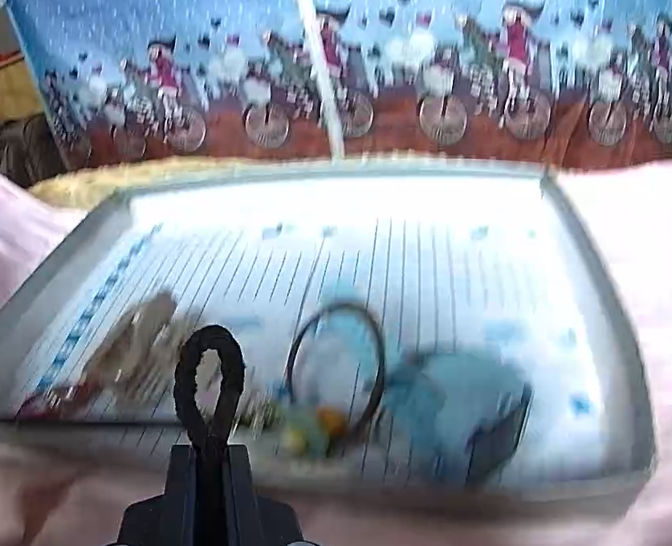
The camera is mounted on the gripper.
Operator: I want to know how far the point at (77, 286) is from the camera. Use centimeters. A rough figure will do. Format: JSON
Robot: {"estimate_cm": 32}
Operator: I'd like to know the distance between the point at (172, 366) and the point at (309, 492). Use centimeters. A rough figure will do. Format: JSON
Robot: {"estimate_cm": 9}
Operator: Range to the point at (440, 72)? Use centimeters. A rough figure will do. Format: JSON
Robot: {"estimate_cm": 87}
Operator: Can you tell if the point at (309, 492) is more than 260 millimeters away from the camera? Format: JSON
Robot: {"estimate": false}
